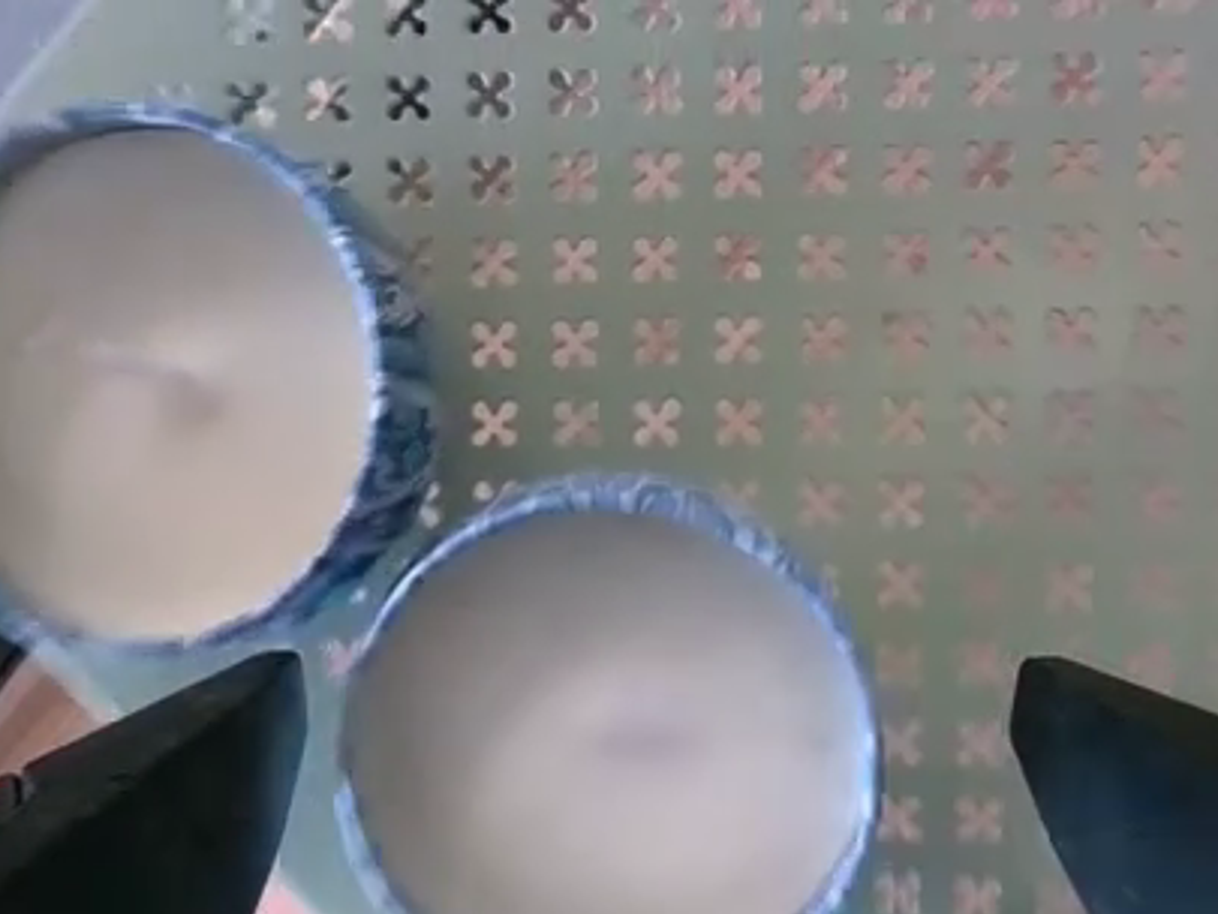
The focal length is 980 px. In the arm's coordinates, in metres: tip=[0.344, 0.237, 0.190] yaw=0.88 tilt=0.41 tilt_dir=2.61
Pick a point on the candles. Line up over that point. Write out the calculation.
Candles: at (136, 380)
Going straight down, the gripper lands at: (664, 720)
Error right in the picture ≈ -0.057 m
Error up in the picture ≈ 0.038 m
Picture right, in the arm's axes = (cos(yaw), sin(yaw)) = (cos(0.88), sin(0.88)) = (0.637, 0.771)
Picture up, in the arm's axes = (-sin(yaw), cos(yaw)) = (-0.771, 0.637)
Move = error right × picture right + error up × picture up = -0.057 × (0.637, 0.771) + 0.038 × (-0.771, 0.637) = (-0.066, -0.020) m
New position = tip + move = (0.344, 0.237) + (-0.066, -0.020) = (0.278, 0.217) m
Length of the move = √((-0.066)² + (-0.020)²) = 0.069 m
Lined up before moving (within 0.02 m)? 0.069 ≥ 0.02, so no
